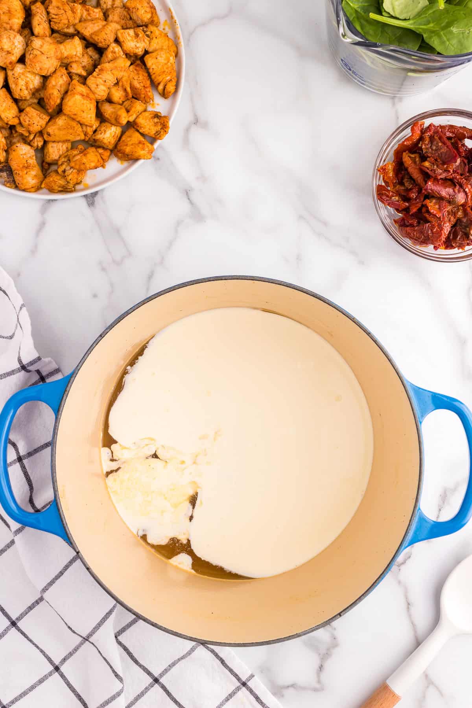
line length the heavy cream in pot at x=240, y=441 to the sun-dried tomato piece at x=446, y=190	0.253 m
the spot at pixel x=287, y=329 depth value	0.625 m
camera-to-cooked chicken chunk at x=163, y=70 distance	0.587 m
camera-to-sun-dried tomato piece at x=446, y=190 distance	0.579 m
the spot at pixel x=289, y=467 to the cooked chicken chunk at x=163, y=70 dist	0.327 m
